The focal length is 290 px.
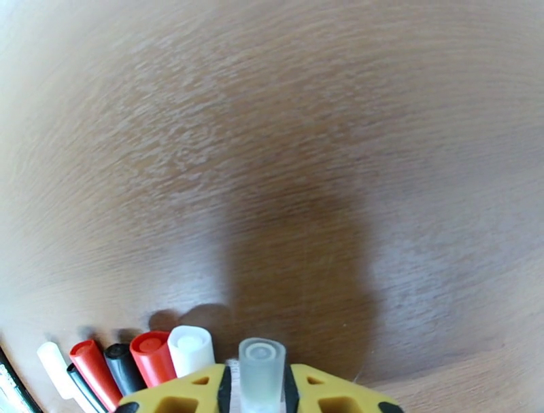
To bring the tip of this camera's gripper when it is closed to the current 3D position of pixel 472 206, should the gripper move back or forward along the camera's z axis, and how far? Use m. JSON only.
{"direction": "back", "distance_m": 0.018}

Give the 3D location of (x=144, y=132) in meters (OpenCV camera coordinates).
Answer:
(-0.040, -0.032, 0.085)

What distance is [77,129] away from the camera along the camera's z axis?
90mm

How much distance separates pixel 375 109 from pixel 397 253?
4.3 centimetres

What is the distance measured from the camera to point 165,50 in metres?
0.077

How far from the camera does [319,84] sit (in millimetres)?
73

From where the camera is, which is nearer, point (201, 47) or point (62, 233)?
point (201, 47)

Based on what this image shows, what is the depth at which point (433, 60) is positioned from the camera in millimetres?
64

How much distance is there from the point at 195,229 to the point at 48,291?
10.2 cm

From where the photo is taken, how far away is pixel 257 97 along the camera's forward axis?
77 millimetres

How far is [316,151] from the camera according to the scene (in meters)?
0.078

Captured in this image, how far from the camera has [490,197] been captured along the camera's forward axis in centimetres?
7.0

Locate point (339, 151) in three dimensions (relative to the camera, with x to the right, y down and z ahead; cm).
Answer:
(2.1, -2.2, 7.7)

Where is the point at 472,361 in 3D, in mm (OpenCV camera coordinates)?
(87, 55, 84)

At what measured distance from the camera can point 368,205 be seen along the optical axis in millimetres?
79

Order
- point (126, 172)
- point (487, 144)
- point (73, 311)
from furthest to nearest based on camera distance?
1. point (73, 311)
2. point (126, 172)
3. point (487, 144)

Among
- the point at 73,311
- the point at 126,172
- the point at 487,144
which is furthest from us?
the point at 73,311

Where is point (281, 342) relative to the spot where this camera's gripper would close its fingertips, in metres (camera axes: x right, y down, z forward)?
(0.004, -0.009, 0.005)

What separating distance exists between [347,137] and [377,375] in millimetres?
86

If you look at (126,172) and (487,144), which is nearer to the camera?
(487,144)

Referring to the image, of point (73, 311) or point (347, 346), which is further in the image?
point (73, 311)

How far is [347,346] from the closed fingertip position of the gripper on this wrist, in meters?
0.028

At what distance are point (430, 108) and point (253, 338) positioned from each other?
96 mm

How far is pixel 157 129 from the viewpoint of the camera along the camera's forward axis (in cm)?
8.4

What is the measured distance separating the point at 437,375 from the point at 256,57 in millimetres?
133

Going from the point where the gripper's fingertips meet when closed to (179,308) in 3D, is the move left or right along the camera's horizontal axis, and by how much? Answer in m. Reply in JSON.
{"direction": "left", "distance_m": 0.034}

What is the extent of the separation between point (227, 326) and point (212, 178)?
0.051m
